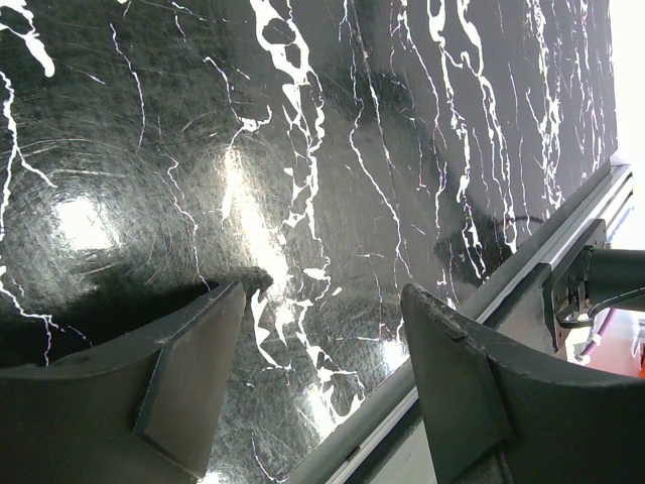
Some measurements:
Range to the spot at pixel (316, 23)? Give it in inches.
~7.0 in
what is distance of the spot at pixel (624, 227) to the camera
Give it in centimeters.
~58.5 cm
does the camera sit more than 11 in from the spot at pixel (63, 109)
no
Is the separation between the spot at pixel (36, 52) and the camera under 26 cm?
yes
